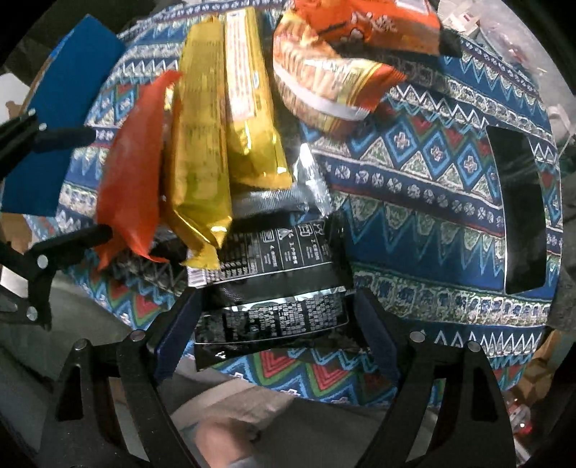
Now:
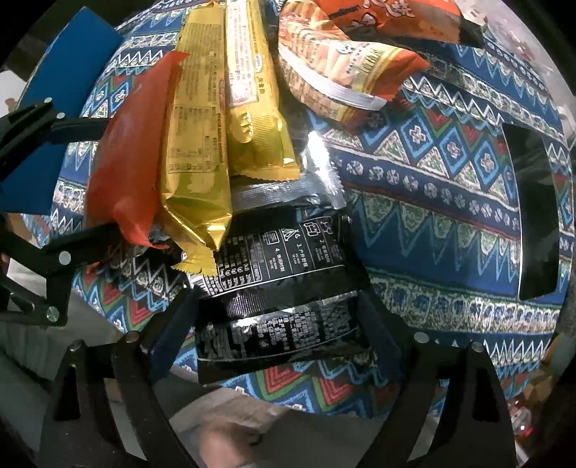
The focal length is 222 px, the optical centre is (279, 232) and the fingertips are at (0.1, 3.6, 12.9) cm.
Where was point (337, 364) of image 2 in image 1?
[328, 351]
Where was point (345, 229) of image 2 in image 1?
[336, 230]
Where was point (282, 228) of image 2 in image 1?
[277, 228]
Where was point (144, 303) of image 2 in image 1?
[151, 297]
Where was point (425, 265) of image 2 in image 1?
[409, 259]
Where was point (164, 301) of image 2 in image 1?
[169, 295]
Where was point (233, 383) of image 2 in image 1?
[232, 369]
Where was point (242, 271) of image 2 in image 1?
[240, 264]
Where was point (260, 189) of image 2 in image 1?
[256, 196]
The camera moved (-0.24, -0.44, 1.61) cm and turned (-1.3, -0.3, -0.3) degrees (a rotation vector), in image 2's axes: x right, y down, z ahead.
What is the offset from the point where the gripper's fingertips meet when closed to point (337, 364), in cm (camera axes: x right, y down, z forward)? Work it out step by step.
Match in image 1: (328, 351)
Lens distortion: too large to triangulate
Depth by eye: about 10.9 cm
Right of the camera: about 3.4 cm
Down from the camera: about 7.7 cm
From the fingertips = (right, down, depth) - fingertips = (3.4, 7.7, 10.9) - (0.1, 3.6, 12.9) = (3.3, 4.1, -2.0) cm
Between the fingers? no
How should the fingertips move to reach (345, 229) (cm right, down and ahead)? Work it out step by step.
Match in image 1: (336, 230)
Lens distortion: small
Without the rotation = (336, 230) rotated by (1.3, 0.3, 0.3) degrees = (337, 225)
Disparity in x = 337 - 345 = -8 px, too small to triangulate
Depth by eye: about 11.7 cm
Right of the camera = (x - centre x) * depth / focal length = (345 - 279) * 11.7 / 222 = 3.5 cm
Down from the camera = (y - centre y) * depth / focal length = (229 - 232) * 11.7 / 222 = -0.2 cm
From the fingertips = (right, down, depth) - fingertips = (3.5, -0.2, 11.7) - (0.1, 3.6, 12.9) = (3.4, -3.8, -1.2) cm
Between the fingers? no
